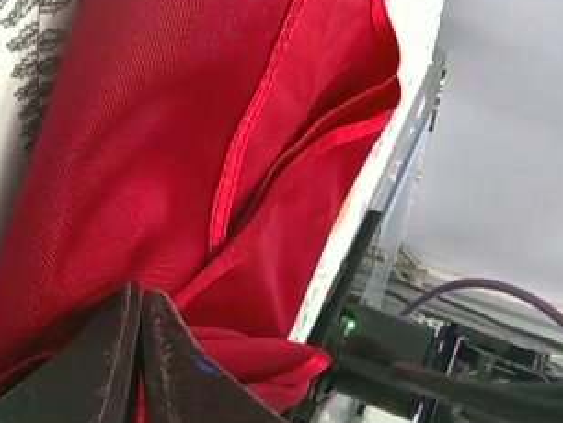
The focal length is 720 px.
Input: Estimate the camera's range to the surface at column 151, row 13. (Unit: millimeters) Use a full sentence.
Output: The distance from the camera to the surface at column 151, row 13 is 121 millimeters.
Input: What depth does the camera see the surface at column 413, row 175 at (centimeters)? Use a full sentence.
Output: Relative to the camera, the surface at column 413, row 175 sits at a depth of 71.0 centimeters.
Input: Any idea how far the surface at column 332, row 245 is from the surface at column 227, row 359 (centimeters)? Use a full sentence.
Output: The surface at column 332, row 245 and the surface at column 227, row 359 are 21.7 centimeters apart.
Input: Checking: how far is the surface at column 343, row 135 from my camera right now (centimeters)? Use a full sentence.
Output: Relative to the camera, the surface at column 343, row 135 sits at a depth of 29.0 centimeters.
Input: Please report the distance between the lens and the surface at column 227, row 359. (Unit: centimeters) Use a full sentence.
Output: The distance from the camera to the surface at column 227, row 359 is 21.1 centimeters.
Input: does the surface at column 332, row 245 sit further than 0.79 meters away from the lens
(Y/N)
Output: N.
